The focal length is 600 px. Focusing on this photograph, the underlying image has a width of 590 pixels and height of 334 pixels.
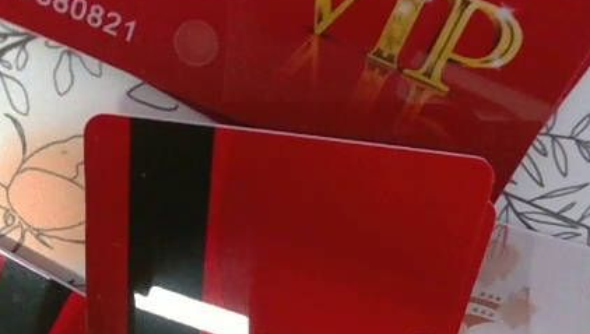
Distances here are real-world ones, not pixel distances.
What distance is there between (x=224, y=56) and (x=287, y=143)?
0.014 meters

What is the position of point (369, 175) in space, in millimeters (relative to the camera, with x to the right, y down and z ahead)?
(10, 1, 80)

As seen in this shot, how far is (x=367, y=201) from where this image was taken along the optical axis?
8.1 cm

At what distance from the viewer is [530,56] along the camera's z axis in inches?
3.05

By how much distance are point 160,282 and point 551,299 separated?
0.190 feet

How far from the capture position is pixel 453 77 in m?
0.078

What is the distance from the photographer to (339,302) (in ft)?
0.280

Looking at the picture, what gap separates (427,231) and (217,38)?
0.038 meters

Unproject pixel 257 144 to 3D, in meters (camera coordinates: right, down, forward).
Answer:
(-0.005, -0.003, 0.078)

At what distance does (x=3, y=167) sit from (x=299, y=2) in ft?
0.156

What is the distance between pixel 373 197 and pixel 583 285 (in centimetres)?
3.6

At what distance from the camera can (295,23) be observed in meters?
0.077

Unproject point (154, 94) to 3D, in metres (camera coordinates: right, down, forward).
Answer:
(-0.019, -0.010, 0.081)

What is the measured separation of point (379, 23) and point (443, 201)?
2.5 centimetres

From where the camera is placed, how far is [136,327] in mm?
87

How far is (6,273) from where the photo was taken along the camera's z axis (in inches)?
3.50

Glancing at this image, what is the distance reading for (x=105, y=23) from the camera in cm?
7.7

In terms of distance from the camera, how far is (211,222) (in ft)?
0.266
